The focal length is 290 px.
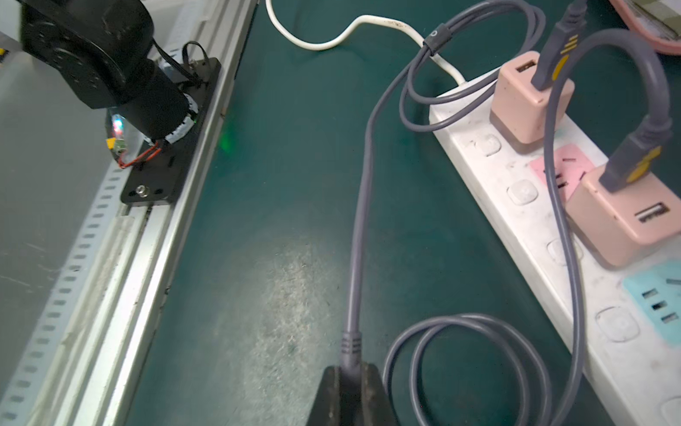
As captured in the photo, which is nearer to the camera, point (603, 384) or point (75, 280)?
point (603, 384)

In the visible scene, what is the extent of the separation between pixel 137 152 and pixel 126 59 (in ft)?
0.420

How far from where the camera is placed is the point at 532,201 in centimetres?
19.0

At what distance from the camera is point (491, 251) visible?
21.2 cm

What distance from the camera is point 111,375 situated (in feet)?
0.810

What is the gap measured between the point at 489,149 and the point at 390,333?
0.476 feet

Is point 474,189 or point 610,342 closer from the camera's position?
point 610,342

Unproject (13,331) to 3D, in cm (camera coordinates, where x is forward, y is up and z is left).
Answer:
(29.5, -11.0, 32.5)

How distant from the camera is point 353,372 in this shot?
0.091 m

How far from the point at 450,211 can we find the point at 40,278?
0.423 m

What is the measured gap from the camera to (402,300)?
21.4 centimetres

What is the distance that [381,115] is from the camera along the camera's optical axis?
29.6 centimetres

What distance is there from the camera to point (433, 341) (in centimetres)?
19.8

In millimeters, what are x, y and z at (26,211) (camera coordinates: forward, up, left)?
(373, 2, 392)

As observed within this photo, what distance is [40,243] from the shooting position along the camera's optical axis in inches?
13.43

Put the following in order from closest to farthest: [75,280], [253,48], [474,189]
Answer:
[474,189] → [75,280] → [253,48]

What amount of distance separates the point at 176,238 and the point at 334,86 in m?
0.225
